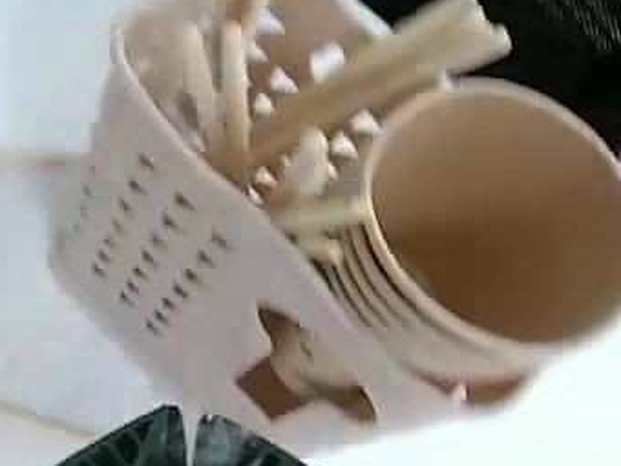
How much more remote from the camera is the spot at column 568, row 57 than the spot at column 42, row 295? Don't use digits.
Thirteen inches

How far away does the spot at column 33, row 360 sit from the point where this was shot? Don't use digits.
Thirteen inches

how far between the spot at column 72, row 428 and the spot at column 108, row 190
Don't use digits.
Five inches

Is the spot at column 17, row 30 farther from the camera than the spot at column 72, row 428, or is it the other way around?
The spot at column 17, row 30

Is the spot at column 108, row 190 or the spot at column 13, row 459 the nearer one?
The spot at column 108, row 190

